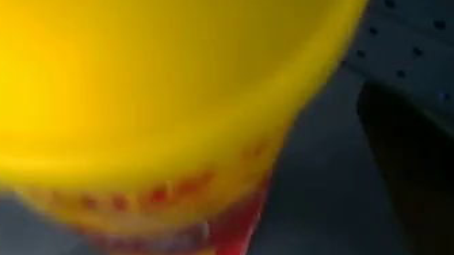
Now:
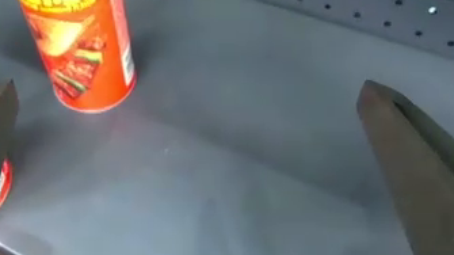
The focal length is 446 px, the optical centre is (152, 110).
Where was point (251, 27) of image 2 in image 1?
hidden
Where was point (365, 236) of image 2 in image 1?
out of view
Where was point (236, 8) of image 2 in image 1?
hidden
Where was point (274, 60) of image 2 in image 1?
out of view
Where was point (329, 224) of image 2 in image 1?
out of view
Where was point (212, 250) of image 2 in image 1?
out of view
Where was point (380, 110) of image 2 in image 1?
on the gripper
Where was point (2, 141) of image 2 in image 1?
on the gripper
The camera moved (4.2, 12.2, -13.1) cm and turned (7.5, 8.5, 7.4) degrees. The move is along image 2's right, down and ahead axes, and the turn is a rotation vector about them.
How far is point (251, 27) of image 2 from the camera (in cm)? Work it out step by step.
Match in image 1: hidden, so can't triangulate
Estimated depth: about 37.3 cm
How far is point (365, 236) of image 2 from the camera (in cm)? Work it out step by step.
Match in image 1: out of view, so can't triangulate
Estimated depth: about 26.7 cm
